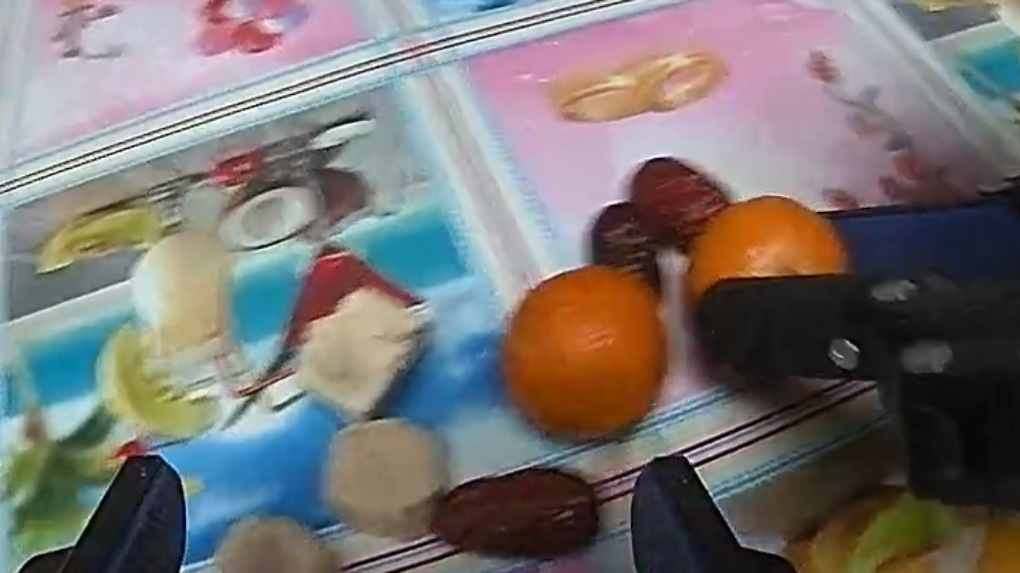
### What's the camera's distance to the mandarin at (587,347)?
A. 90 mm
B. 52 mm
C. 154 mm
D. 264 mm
C.

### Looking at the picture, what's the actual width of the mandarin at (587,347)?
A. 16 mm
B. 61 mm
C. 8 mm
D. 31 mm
D.

